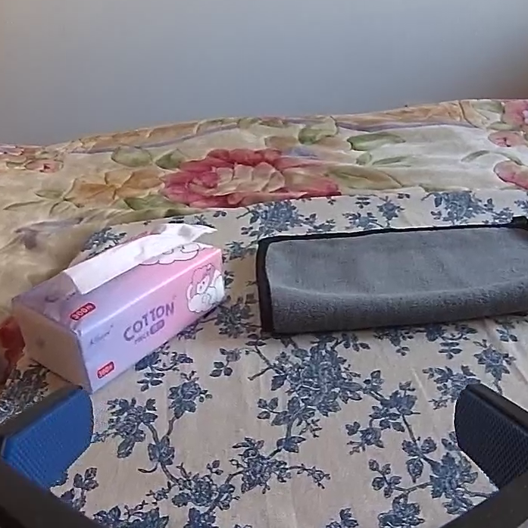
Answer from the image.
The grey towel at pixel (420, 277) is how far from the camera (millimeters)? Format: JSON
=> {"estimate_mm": 499}
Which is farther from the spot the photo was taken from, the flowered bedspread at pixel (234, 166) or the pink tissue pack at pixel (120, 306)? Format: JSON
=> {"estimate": "flowered bedspread"}
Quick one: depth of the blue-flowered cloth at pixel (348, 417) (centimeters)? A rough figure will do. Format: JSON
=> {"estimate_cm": 35}
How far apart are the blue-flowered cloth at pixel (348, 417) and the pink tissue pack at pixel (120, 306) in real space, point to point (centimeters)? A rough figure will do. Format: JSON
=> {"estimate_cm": 17}
